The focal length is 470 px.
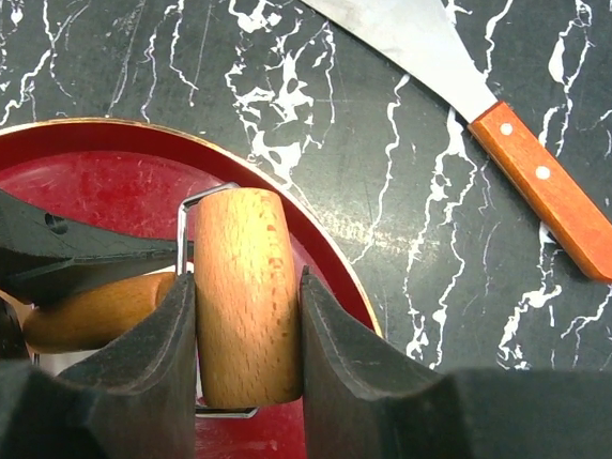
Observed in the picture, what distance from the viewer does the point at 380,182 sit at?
10.52 inches

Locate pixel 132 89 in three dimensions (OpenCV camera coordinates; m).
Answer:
(-0.099, -0.079, 0.253)

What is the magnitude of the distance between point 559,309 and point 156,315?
0.805ft

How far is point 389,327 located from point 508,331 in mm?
67

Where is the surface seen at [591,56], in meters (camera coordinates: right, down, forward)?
(0.169, -0.103, 0.291)

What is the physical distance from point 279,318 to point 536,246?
0.204 m

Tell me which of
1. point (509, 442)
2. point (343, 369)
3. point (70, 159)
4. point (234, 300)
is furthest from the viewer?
point (70, 159)

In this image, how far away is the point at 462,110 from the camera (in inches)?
10.64

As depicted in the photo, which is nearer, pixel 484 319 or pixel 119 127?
pixel 119 127

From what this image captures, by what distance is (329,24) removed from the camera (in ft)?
0.893

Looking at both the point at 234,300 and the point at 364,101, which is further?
the point at 364,101

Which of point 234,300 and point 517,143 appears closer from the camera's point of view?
point 234,300

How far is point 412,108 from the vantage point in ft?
0.898

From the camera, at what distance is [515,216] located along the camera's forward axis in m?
0.275

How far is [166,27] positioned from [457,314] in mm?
231

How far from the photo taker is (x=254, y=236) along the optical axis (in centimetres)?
12.9

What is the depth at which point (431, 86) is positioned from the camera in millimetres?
271

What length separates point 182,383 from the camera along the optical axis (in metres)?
0.087

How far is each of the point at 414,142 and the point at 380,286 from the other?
3.31 inches

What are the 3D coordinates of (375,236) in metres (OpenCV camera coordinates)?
(0.038, 0.004, 0.264)

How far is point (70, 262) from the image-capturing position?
0.137 metres

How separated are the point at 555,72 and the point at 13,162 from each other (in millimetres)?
313

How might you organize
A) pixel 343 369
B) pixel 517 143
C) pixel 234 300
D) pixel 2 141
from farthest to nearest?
pixel 517 143 → pixel 2 141 → pixel 234 300 → pixel 343 369
